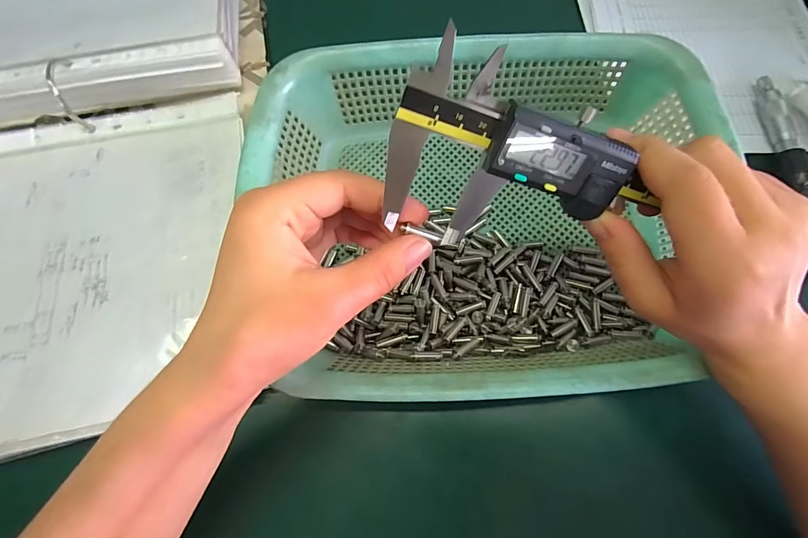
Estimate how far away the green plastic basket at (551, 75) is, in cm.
27.1
